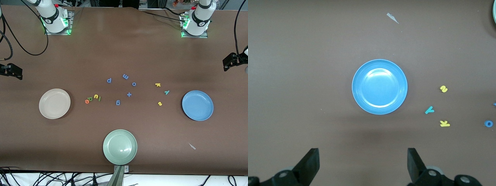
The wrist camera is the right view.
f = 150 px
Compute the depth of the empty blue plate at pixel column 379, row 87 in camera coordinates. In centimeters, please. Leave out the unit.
55.2
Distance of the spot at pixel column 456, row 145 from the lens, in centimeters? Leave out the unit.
56.2
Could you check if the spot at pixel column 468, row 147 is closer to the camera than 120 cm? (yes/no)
yes
